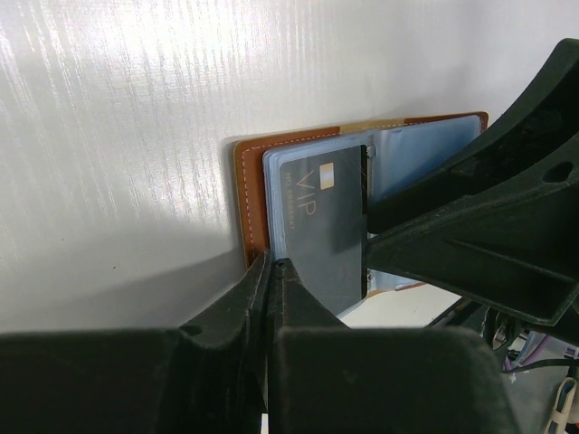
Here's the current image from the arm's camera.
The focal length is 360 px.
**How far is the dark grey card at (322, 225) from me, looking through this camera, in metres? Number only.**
0.166

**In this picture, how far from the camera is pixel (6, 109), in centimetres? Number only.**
9.4

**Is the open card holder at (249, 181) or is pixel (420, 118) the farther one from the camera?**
pixel (420, 118)

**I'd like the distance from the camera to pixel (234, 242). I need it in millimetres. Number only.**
149

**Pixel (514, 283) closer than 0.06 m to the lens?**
No

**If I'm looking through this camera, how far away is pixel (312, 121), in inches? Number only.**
6.3

